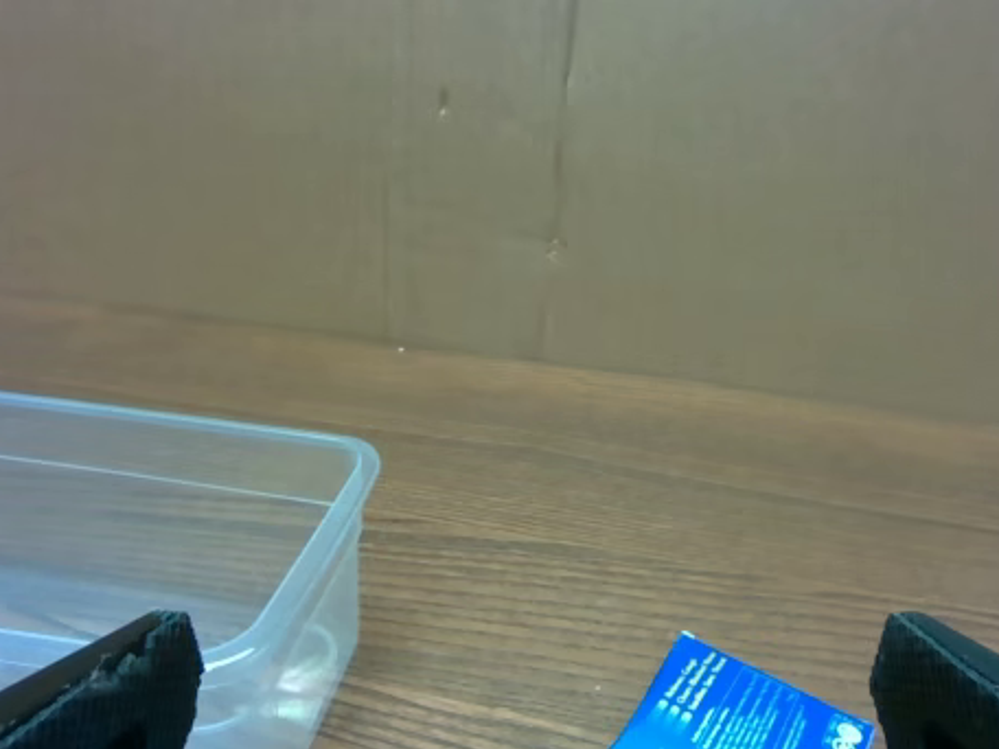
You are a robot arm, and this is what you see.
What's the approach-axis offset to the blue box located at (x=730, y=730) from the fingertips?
11.8 centimetres
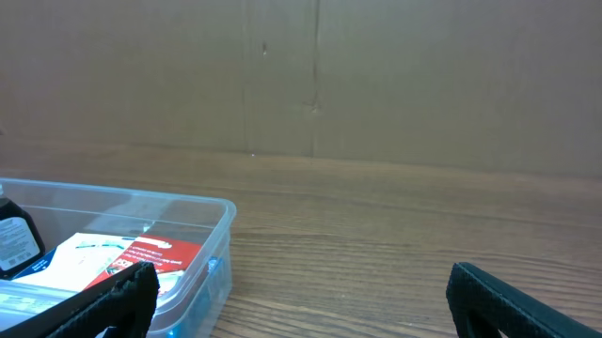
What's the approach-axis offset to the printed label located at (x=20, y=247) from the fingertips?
19.6 centimetres
